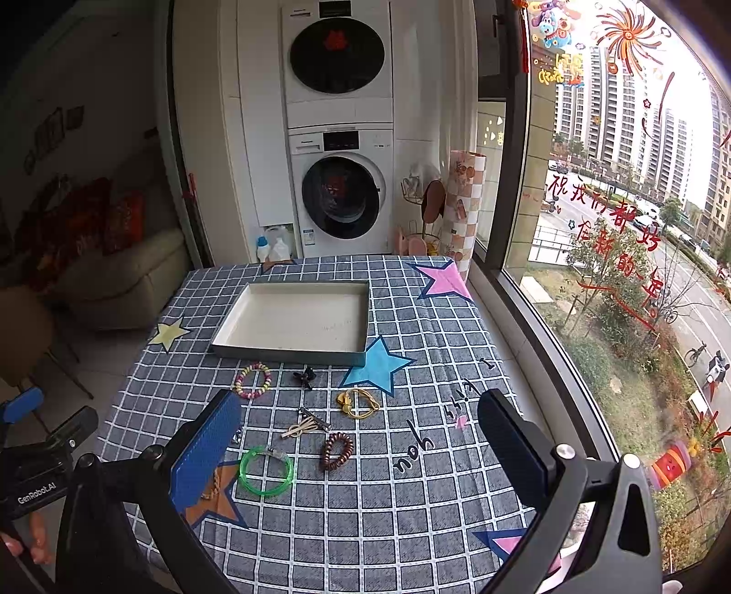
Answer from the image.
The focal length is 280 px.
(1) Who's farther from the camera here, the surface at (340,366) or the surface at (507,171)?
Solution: The surface at (507,171) is farther.
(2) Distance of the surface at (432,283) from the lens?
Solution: The depth is 654 mm.
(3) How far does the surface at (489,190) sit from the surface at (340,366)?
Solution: My estimate is 1384 mm.
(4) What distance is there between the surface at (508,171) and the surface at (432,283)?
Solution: My estimate is 880 mm.
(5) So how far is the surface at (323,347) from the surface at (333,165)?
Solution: I'd say 1223 mm.
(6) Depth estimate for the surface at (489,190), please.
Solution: Depth: 1338 mm.
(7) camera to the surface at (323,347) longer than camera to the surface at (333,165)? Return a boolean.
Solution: False
